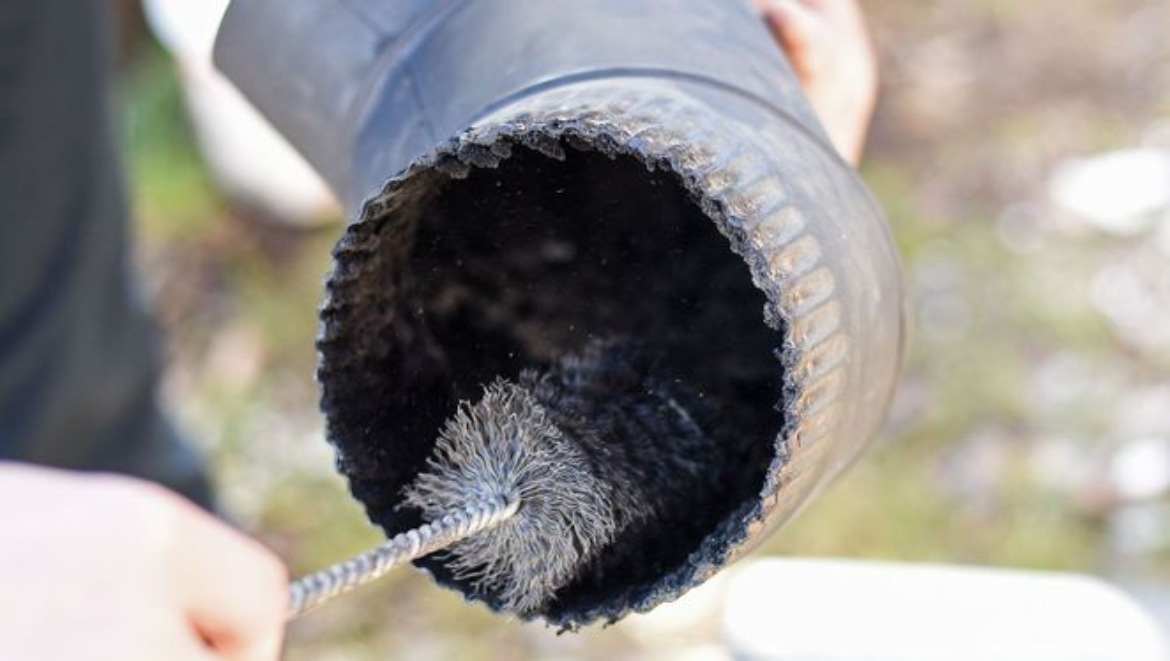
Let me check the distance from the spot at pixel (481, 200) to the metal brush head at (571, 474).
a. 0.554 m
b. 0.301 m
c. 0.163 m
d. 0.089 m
d
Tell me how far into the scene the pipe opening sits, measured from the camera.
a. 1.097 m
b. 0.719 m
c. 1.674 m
b
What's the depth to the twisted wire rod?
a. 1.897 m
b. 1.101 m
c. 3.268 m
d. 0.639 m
d
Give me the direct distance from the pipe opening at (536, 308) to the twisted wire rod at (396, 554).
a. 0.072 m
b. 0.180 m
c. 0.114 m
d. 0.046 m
c
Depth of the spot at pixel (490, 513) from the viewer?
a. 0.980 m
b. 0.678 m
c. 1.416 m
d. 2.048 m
b
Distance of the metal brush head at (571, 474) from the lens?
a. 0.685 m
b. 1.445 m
a
